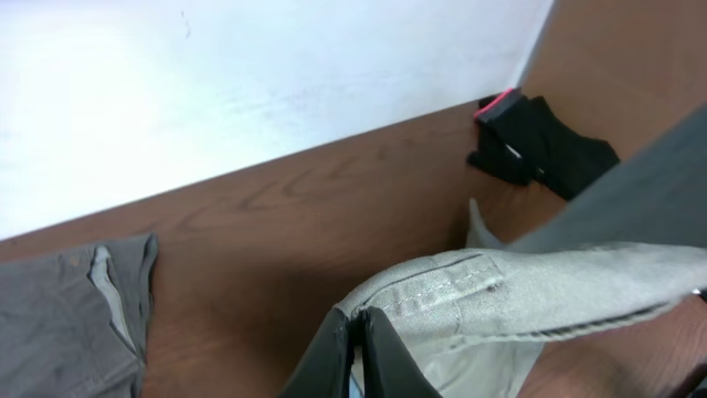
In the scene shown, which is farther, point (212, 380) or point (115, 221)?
point (115, 221)

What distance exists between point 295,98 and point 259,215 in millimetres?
244

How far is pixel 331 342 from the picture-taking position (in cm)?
7.2

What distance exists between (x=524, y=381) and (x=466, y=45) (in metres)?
0.737

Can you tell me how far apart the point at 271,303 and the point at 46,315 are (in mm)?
305

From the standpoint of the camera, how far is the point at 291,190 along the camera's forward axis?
73.8 cm

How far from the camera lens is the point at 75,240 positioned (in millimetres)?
612

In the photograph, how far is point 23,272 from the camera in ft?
1.728

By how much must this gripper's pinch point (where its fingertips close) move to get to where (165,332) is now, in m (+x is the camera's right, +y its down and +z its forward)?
(-0.279, 0.160, 0.425)

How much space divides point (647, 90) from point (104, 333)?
1.138m

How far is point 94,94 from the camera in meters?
0.532

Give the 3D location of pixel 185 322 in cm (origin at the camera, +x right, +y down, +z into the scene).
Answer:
(-25.7, 18.3, 53.3)

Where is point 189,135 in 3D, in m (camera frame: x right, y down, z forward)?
(-0.307, -0.119, 0.656)

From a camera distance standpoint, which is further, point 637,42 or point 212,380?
point 637,42

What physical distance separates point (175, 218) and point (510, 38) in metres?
0.918

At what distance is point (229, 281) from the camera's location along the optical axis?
0.587 meters

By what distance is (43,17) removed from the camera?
44.9cm

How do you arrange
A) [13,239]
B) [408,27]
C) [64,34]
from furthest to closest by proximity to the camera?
[408,27] > [13,239] > [64,34]

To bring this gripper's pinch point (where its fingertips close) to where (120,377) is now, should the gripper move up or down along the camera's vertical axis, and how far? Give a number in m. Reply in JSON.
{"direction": "down", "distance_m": 0.200}

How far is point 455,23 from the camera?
0.808m

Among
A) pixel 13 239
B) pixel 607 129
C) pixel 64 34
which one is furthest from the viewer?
pixel 607 129

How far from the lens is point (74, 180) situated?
602 millimetres

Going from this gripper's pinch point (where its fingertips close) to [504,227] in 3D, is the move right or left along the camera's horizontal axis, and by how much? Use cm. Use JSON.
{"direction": "right", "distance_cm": 29.9}

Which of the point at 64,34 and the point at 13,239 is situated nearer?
the point at 64,34

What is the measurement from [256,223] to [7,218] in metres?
0.400

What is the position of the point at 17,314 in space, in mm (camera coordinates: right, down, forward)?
(-464, 157, 486)

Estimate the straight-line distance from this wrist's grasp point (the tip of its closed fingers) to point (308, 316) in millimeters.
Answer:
491
